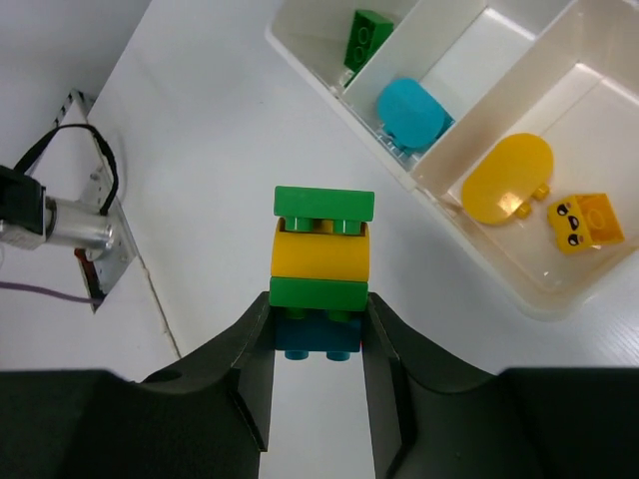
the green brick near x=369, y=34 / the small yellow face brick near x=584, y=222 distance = 0.23 m
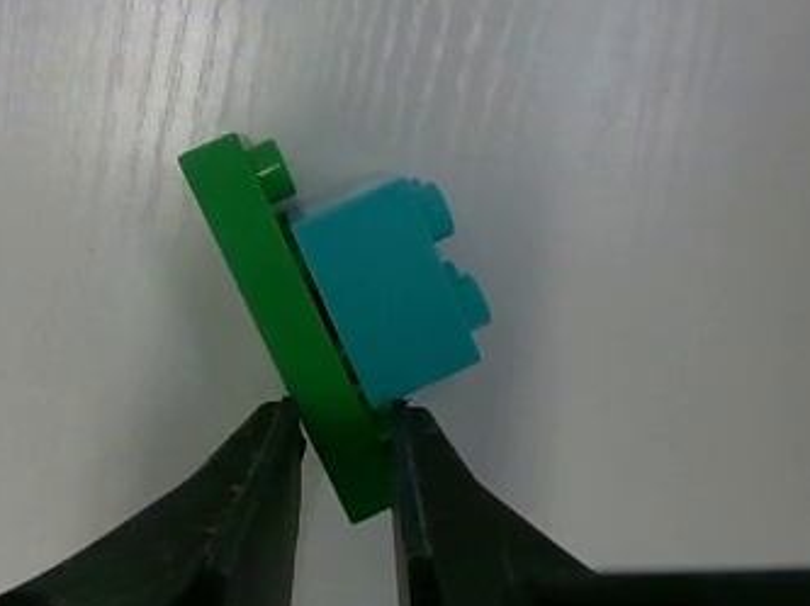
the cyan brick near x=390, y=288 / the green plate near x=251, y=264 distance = 0.02 m
